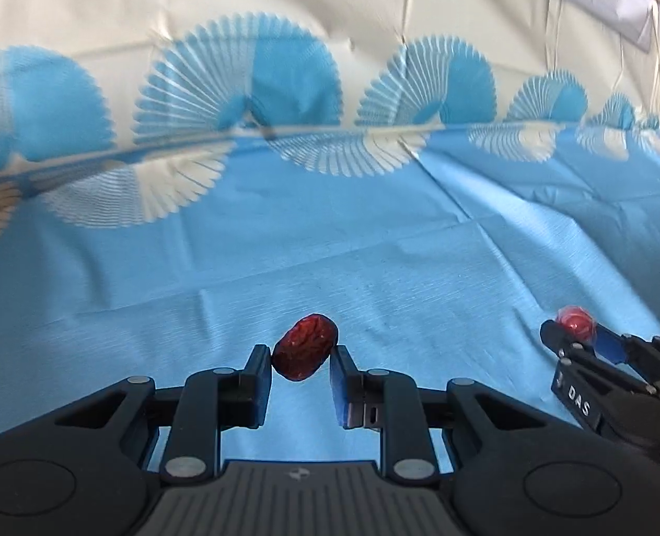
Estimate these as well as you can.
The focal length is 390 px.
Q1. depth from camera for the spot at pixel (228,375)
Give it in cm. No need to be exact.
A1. Approximately 10cm.

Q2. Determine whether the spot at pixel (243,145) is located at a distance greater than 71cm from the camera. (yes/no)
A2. No.

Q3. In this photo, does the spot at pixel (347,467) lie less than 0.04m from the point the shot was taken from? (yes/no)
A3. No.

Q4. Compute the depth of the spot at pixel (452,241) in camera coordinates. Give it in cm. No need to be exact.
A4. Its depth is about 42cm.

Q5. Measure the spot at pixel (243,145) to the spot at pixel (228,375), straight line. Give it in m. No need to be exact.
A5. About 0.41m, straight-line.

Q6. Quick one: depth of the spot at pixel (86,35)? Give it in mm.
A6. Depth: 316mm.

